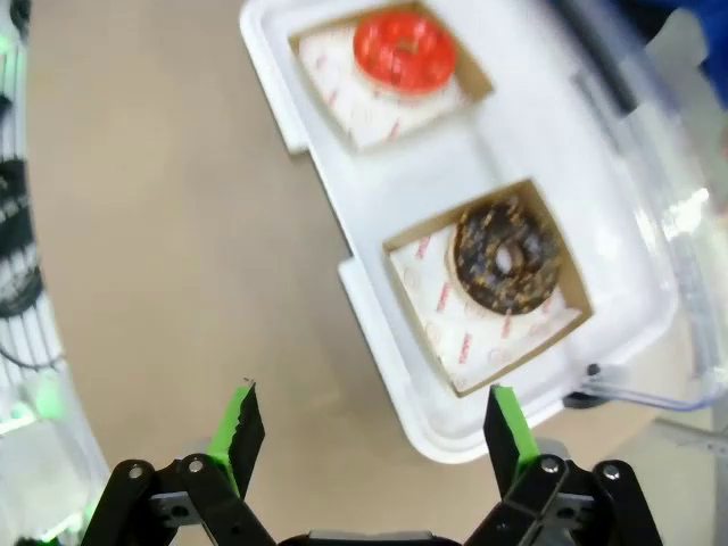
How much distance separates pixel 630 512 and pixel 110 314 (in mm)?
356

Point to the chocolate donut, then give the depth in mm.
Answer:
(509, 257), 303 mm

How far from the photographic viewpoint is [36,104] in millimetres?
306

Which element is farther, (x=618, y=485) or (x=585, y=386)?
(x=585, y=386)

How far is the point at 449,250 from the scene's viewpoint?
1.065 ft

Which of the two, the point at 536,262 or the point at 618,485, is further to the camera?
the point at 536,262

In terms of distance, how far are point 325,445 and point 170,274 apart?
0.185m

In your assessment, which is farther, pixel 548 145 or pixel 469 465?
pixel 548 145

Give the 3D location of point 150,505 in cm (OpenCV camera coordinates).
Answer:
(-5.3, 5.5, 8.2)

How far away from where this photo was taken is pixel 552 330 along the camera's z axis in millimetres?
325

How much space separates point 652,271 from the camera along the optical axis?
0.354 meters

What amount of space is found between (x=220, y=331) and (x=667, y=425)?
943 millimetres

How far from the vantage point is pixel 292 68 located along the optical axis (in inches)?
12.74

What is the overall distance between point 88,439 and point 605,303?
60.8 cm

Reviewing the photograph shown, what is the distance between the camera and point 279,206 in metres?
0.323

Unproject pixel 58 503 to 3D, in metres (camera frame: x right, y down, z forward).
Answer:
(-0.365, 0.264, 0.339)

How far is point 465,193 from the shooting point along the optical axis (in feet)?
1.107

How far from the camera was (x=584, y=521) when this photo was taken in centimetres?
8.0
